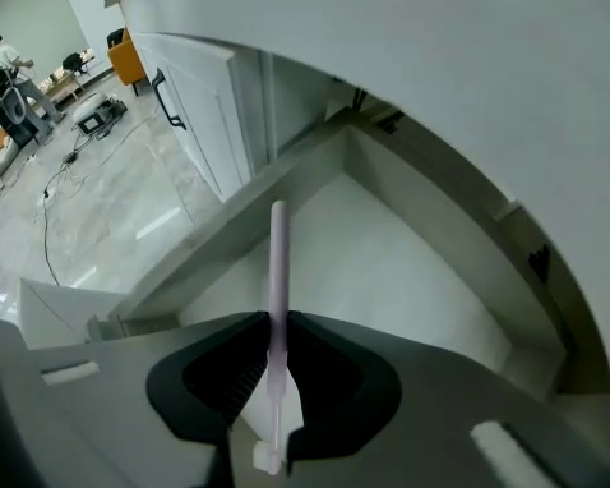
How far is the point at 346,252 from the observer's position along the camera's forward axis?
0.538 ft

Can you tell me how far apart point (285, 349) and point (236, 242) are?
0.271 ft

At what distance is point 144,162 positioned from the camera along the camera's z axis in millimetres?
791

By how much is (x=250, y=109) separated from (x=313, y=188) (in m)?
0.08

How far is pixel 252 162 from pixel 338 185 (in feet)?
0.26

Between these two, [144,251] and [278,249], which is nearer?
[278,249]

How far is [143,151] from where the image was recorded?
82.8 centimetres

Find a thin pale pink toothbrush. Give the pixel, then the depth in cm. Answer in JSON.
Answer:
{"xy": [278, 271], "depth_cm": 10.9}

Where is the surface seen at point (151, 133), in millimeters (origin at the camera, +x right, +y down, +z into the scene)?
(-983, -697, 892)

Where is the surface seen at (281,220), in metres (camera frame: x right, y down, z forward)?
(-0.014, -0.014, 0.111)

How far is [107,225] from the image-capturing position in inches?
25.27

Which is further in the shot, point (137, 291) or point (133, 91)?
point (133, 91)

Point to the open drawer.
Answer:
(410, 271)

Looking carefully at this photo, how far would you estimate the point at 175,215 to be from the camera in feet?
2.25

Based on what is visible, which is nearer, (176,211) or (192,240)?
(192,240)

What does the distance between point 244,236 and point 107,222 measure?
1.02m

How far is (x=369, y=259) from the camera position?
16.2cm

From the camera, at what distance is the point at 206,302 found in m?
0.16

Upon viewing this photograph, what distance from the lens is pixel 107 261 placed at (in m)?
0.59
